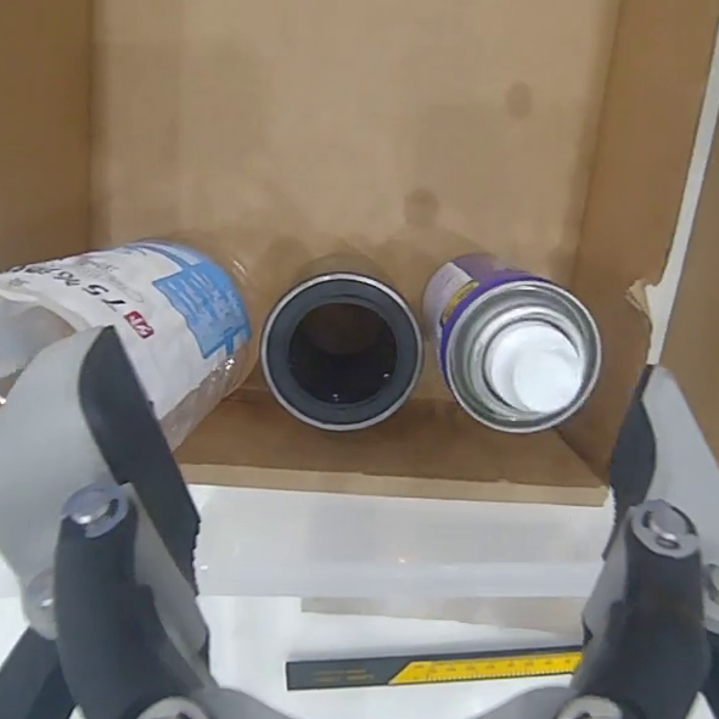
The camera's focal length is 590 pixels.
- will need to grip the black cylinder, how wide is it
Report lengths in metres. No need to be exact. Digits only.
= 0.05
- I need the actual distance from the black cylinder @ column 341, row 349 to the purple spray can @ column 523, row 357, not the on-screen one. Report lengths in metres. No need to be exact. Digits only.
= 0.07
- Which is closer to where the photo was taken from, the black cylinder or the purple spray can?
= purple spray can
